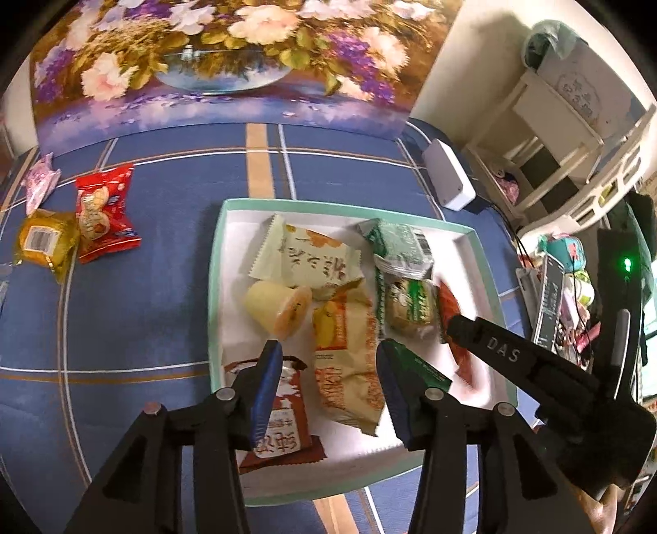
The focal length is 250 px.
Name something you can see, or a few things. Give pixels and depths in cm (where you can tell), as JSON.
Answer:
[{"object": "brown packet", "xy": [283, 415], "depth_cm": 14.5}, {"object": "flower painting", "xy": [226, 60]}, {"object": "red snack", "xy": [102, 214]}, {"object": "jelly cup", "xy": [279, 307], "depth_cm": 15.8}, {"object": "pale green packet", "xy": [304, 254], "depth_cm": 20.3}, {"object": "orange-and-cream snack bag", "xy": [346, 362], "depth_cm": 14.7}]

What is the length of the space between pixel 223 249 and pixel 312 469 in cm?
19.2

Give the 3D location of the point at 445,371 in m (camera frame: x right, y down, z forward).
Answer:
(0.119, 0.091, 0.224)

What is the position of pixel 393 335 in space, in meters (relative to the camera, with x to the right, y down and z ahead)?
(0.060, 0.049, 0.219)

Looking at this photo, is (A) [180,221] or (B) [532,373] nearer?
(B) [532,373]

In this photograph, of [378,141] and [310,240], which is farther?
[378,141]

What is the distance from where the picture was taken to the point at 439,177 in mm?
329

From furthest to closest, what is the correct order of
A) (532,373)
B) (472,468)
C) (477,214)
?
1. (477,214)
2. (472,468)
3. (532,373)

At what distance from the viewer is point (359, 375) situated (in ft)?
0.47

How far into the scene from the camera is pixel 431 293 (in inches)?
8.76

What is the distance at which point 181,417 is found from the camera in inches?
2.46

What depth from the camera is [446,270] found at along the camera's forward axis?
27.7cm

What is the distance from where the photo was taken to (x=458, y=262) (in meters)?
0.29

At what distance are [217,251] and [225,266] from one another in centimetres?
2.4

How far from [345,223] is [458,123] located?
0.47 meters

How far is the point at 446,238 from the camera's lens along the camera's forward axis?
0.29 m

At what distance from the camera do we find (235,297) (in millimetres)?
191

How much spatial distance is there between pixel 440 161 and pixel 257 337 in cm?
35.0
